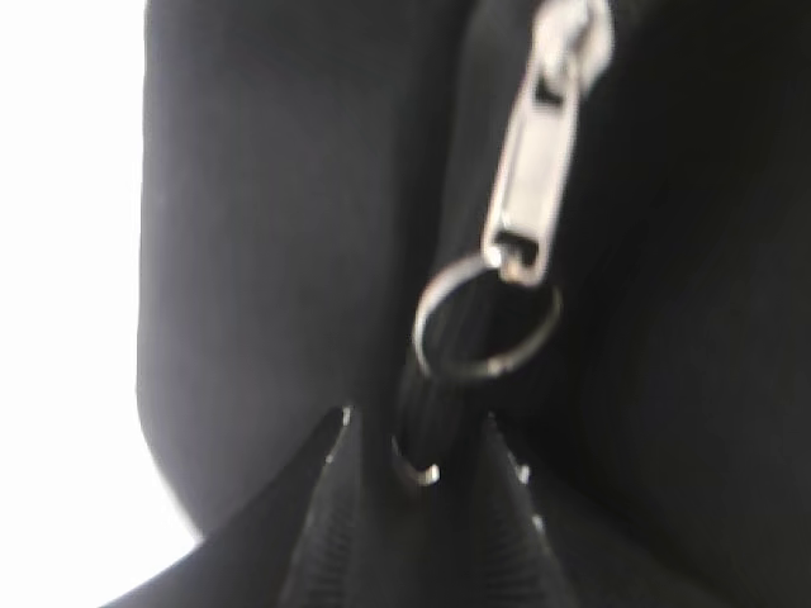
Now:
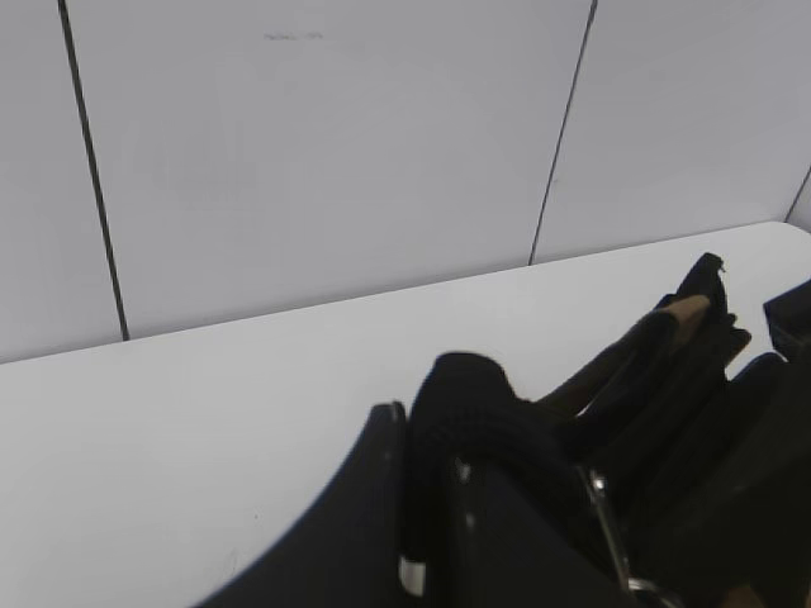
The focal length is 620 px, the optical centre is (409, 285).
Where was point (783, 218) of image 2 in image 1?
out of view
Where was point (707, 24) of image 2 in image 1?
out of view
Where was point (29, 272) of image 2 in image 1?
out of view
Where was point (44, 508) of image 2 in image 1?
out of view
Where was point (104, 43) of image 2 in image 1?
out of view
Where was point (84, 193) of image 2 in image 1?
out of view
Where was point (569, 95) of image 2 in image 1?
out of view
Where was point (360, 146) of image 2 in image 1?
out of view
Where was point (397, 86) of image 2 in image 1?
out of view
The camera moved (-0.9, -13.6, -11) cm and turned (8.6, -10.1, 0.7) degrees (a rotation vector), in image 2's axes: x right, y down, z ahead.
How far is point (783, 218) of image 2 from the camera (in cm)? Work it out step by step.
Match in image 1: out of view, so can't triangulate
Estimated depth ≈ 74.8 cm
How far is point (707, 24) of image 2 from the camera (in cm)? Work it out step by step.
Match in image 1: out of view, so can't triangulate
Estimated depth ≈ 53.2 cm
